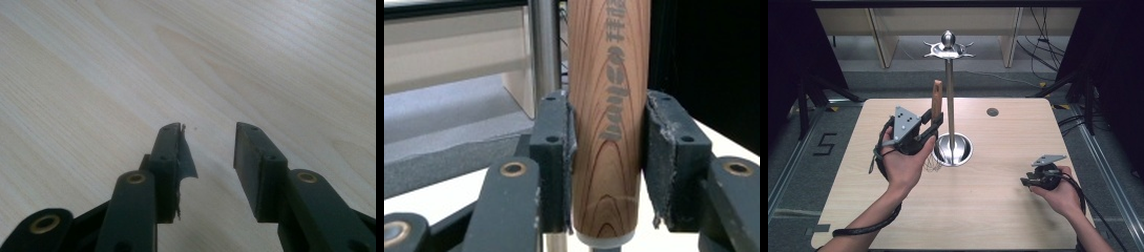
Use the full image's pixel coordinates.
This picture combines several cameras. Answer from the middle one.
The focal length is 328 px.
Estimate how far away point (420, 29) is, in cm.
151.6
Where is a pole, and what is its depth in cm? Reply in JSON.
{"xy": [542, 3], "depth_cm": 18.9}
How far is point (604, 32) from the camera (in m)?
0.090
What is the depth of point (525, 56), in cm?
181.8
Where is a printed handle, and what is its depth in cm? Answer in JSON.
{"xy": [610, 64], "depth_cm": 9.1}
